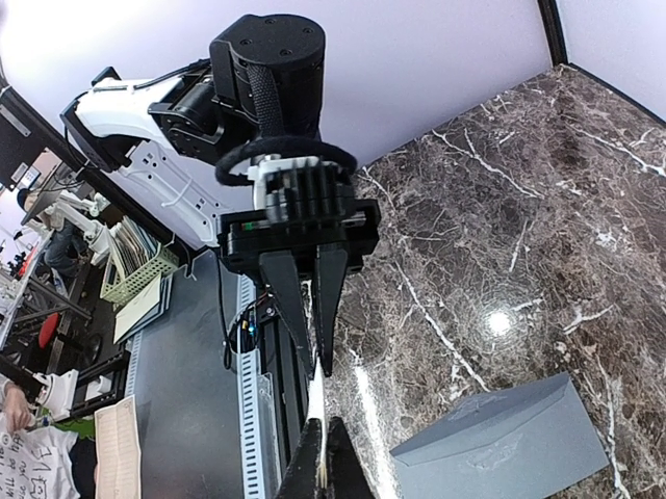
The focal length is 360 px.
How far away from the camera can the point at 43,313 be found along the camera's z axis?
2502mm

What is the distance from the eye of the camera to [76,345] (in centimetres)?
257.5

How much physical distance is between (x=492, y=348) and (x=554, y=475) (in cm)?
16.8

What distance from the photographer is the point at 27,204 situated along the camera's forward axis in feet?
8.74

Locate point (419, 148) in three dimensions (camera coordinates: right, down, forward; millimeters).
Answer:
(186, -197, 652)

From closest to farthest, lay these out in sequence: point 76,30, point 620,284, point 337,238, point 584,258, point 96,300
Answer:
point 337,238 → point 620,284 → point 584,258 → point 76,30 → point 96,300

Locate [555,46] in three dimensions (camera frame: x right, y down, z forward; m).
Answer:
(0.507, -0.446, 0.577)

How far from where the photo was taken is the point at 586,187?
0.41 meters

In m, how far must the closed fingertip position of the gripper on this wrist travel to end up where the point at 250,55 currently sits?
0.19

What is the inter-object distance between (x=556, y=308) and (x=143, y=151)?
0.57m

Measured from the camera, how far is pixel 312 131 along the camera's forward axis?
0.797 ft

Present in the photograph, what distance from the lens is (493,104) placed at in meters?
0.61

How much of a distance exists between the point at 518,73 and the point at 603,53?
8.09 inches

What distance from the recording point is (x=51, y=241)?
104.62 inches

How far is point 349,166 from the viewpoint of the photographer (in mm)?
139

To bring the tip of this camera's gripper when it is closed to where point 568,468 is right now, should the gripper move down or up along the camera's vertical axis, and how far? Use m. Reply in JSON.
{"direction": "down", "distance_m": 0.168}

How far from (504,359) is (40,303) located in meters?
3.71

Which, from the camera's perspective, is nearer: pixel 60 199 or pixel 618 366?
pixel 618 366

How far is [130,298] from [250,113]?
0.87 m

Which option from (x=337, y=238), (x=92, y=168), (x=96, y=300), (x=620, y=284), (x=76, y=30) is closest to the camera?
(x=337, y=238)

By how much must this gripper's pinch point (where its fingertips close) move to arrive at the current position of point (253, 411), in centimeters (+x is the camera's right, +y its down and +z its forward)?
(-10.7, 19.4, 40.9)

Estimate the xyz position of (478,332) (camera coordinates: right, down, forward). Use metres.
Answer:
(0.190, 0.100, 0.402)

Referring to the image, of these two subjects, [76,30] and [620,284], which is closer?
[620,284]

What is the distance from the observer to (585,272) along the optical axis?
1.173 ft

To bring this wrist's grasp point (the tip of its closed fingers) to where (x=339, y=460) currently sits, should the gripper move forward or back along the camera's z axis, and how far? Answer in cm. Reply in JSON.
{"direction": "back", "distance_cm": 2.4}

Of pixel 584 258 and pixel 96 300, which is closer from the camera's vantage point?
pixel 584 258

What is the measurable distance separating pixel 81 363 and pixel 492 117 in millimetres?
3375
